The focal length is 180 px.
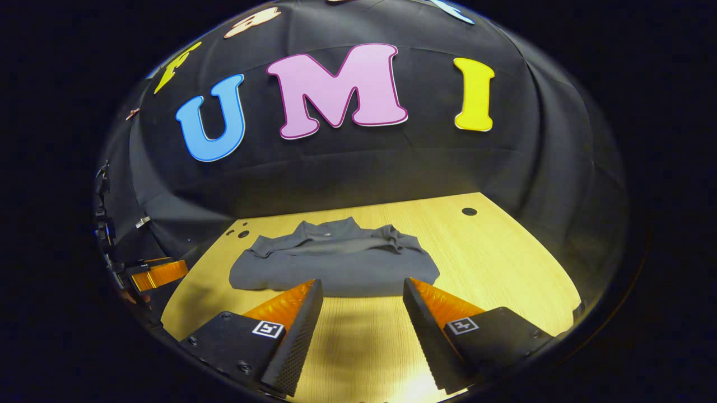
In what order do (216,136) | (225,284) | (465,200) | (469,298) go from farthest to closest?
(465,200), (216,136), (225,284), (469,298)

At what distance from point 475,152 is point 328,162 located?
0.514 meters

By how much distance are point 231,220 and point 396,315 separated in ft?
2.726

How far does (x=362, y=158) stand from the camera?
534 mm

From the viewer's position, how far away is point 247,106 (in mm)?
372

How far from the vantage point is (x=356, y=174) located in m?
0.575

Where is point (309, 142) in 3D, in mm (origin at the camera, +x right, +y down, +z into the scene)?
(-147, -212, 482)

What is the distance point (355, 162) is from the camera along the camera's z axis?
1.775 ft

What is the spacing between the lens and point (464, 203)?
584 millimetres

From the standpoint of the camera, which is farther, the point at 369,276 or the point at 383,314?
the point at 369,276

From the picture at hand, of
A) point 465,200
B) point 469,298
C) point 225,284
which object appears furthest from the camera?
point 465,200

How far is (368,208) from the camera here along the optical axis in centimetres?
66.0

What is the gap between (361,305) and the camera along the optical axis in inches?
11.86

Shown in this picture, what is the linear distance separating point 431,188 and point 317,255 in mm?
474

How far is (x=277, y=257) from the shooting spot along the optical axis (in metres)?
0.430

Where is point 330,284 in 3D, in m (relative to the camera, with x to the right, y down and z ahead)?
(-0.060, 0.181, 0.333)

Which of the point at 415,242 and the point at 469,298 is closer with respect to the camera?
the point at 469,298

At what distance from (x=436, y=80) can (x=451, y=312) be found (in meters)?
0.571

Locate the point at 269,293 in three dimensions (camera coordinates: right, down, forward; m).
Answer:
(-0.215, 0.236, 0.340)

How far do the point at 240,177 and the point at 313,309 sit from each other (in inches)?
24.83

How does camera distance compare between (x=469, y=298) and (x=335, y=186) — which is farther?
(x=335, y=186)

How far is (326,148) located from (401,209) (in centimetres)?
34.3

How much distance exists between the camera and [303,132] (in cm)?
45.5
